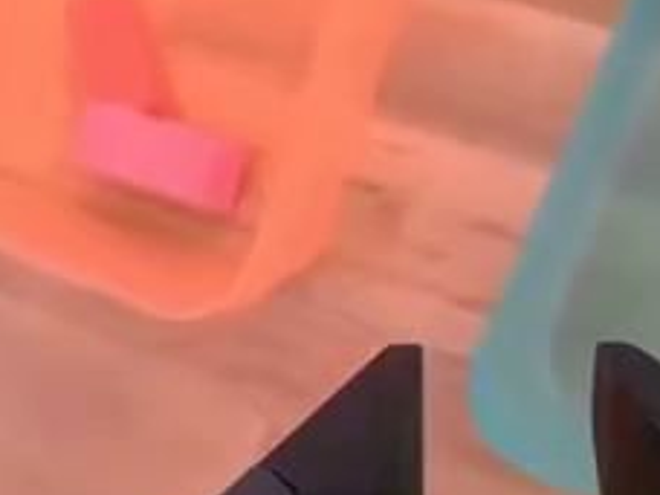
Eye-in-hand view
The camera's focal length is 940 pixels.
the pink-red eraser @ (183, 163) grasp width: 2 cm
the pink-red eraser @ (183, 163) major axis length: 5 cm
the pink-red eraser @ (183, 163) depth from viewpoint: 28 cm
